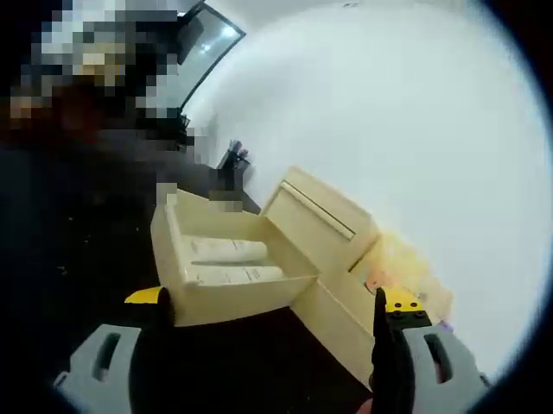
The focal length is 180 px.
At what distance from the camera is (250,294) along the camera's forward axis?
0.126 m

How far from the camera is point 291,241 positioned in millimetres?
230

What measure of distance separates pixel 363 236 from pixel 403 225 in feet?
0.643

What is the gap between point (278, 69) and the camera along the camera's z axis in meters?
0.776

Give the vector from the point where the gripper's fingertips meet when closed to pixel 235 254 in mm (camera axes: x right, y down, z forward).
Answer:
(-54, -3, 62)

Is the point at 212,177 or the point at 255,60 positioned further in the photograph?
the point at 255,60

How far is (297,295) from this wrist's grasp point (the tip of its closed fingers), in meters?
0.083

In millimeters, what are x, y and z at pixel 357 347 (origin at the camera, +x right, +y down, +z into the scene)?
(88, 150, 137)

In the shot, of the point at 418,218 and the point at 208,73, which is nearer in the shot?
the point at 418,218

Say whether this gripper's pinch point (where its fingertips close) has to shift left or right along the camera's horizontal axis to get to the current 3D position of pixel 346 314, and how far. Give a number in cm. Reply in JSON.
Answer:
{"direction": "right", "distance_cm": 6.4}

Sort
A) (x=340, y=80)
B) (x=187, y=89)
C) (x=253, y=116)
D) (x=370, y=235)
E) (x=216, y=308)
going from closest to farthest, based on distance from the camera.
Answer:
1. (x=216, y=308)
2. (x=370, y=235)
3. (x=340, y=80)
4. (x=253, y=116)
5. (x=187, y=89)

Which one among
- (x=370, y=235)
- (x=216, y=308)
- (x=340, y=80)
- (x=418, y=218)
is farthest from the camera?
(x=340, y=80)

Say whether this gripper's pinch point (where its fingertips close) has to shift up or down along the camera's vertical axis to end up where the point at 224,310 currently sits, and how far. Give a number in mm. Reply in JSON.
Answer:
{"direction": "down", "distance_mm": 20}

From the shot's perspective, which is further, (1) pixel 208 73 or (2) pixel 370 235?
(1) pixel 208 73

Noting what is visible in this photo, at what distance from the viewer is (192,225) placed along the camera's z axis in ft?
0.635

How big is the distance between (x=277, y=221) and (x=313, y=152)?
12.89 inches

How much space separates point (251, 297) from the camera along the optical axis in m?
0.129

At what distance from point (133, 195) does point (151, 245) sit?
96 millimetres

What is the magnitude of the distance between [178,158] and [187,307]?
20.33 inches

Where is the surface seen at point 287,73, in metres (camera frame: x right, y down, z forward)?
(0.059, -0.644, 0.713)

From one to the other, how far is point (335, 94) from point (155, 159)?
22.71 inches

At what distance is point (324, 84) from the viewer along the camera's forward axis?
0.548 m

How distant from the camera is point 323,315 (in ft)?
0.571

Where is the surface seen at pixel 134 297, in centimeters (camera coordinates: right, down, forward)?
(-8.0, 5.2, 7.1)

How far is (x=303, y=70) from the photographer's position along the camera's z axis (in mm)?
648

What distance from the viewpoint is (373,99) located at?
0.415m

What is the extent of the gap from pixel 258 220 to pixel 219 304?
16.1 centimetres
